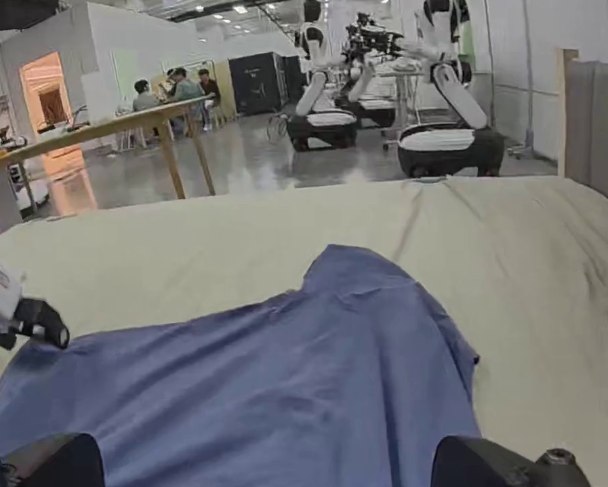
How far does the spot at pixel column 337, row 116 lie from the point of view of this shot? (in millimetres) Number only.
3791
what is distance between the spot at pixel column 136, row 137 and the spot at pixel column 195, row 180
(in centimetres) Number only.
368.9
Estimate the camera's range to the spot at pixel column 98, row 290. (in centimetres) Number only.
65.6
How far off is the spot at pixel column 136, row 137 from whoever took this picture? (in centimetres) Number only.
663.3
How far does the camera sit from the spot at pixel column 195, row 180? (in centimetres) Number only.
385.3
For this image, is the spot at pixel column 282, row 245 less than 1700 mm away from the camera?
yes
